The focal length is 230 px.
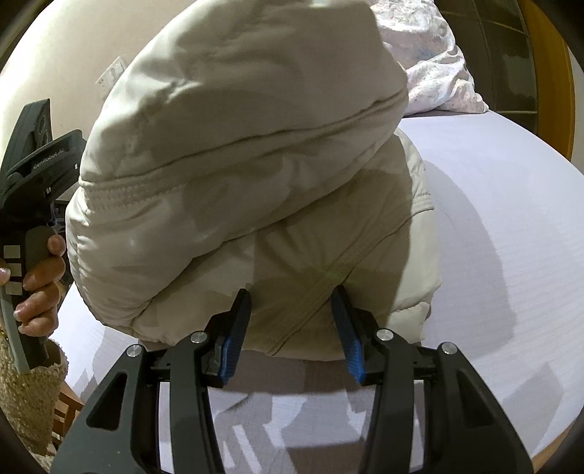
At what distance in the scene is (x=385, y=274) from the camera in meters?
0.110

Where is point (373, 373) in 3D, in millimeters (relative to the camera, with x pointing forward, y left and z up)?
(60, -27, -45)

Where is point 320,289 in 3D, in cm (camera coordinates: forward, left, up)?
(11.7, -1.5, -2.8)

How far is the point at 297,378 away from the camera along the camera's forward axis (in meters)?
0.121

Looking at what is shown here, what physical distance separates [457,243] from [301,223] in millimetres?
129

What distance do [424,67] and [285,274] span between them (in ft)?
1.567

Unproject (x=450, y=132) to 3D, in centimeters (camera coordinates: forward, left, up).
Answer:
(26.3, -25.3, 16.5)

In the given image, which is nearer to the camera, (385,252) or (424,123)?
(385,252)

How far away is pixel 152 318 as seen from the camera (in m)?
0.121

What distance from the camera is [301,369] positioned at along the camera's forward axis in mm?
126

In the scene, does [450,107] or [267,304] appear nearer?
[267,304]

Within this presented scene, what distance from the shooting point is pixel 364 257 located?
4.51 inches

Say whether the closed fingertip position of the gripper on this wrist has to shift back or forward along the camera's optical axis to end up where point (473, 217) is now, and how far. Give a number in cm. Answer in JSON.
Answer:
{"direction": "forward", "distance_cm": 2.1}

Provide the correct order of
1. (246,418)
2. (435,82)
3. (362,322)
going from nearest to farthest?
(362,322), (246,418), (435,82)

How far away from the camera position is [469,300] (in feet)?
0.360

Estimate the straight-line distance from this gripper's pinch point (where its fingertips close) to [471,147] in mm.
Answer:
310

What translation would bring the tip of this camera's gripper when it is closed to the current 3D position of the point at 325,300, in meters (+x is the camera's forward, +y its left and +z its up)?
(-0.013, -0.017, 0.003)

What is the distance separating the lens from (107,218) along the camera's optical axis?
0.220 ft

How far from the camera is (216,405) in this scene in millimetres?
119

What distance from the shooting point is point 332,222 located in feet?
0.384

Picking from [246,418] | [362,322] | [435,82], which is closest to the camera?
[362,322]

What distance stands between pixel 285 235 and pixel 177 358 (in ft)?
0.259

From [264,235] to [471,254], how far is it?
152 mm

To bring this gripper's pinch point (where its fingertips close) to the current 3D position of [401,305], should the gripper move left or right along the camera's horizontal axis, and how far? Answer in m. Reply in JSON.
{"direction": "right", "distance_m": 0.055}

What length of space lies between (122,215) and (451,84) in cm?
52.0
